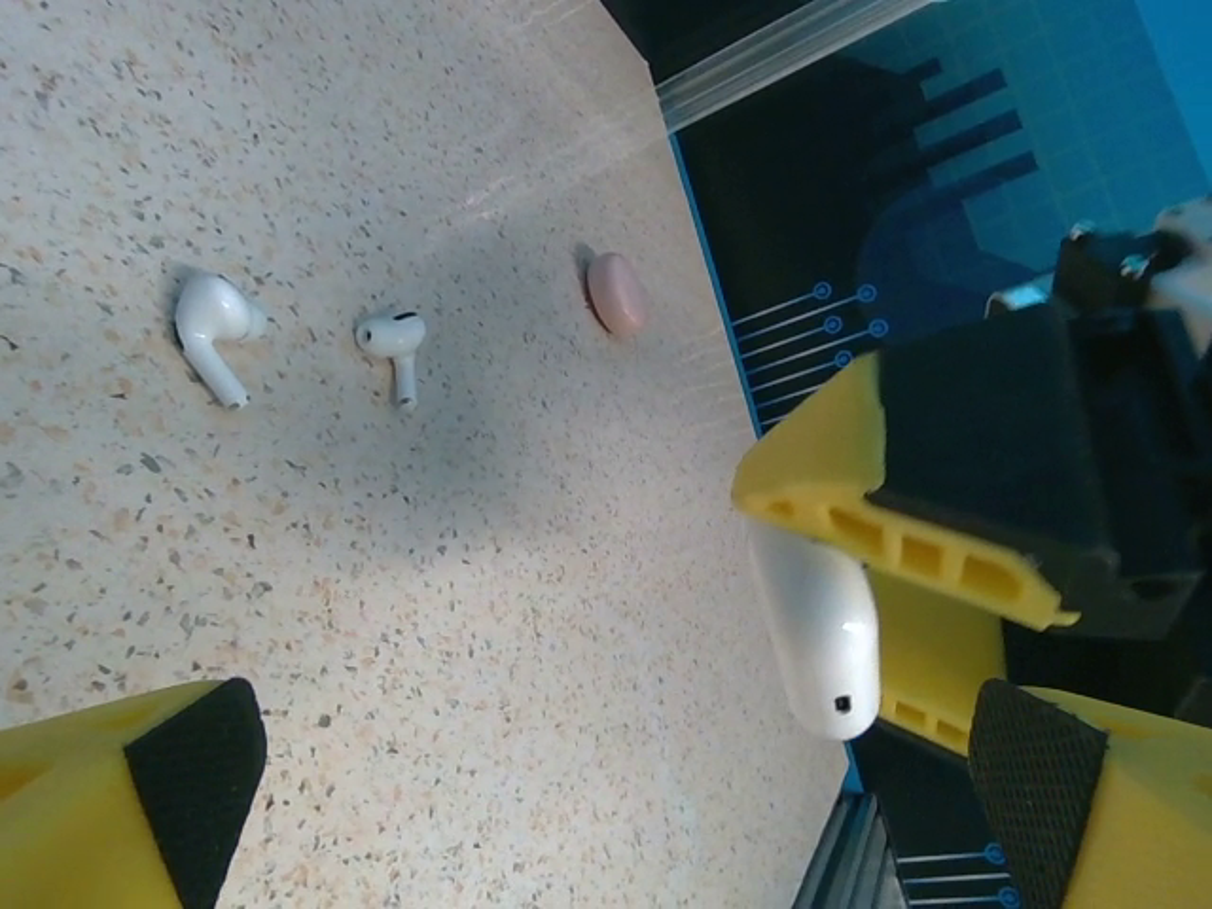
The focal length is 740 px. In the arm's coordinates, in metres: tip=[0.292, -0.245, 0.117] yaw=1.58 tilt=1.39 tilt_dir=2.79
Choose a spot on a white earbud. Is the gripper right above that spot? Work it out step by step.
White earbud: at (213, 334)
Where the gripper would land: (104, 819)
Offset right in the image ~ -0.027 m (as if seen from straight overhead; perspective puts the point's pixel right of the landing spot)
Offset up in the image ~ 0.102 m
Image right, in the arm's axes = (cos(yaw), sin(yaw)) = (cos(1.58), sin(1.58)) = (-0.009, 1.000)
Image up, in the arm's axes = (-sin(yaw), cos(yaw)) = (-1.000, -0.009)
Move = offset right * image right + offset up * image up = -0.027 * (-0.009, 1.000) + 0.102 * (-1.000, -0.009) = (-0.102, -0.028) m
Goal = tip + move = (0.292, -0.245) + (-0.102, -0.028) = (0.190, -0.273) m
Length of the move = sqrt((-0.102)**2 + (-0.028)**2) = 0.106 m
Lined up (within 0.02 m)? 0.106 >= 0.02, so no
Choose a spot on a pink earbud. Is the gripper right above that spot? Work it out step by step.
Pink earbud: at (614, 294)
Where the gripper would land: (104, 819)
Offset right in the image ~ 0.144 m
Offset up in the image ~ 0.299 m
Image right, in the arm's axes = (cos(yaw), sin(yaw)) = (cos(1.58), sin(1.58)) = (-0.009, 1.000)
Image up, in the arm's axes = (-sin(yaw), cos(yaw)) = (-1.000, -0.009)
Move = offset right * image right + offset up * image up = 0.144 * (-0.009, 1.000) + 0.299 * (-1.000, -0.009) = (-0.300, 0.141) m
Goal = tip + move = (0.292, -0.245) + (-0.300, 0.141) = (-0.008, -0.104) m
Length of the move = sqrt((-0.300)**2 + 0.141**2) = 0.331 m
Lined up (within 0.02 m)? 0.331 >= 0.02, so no
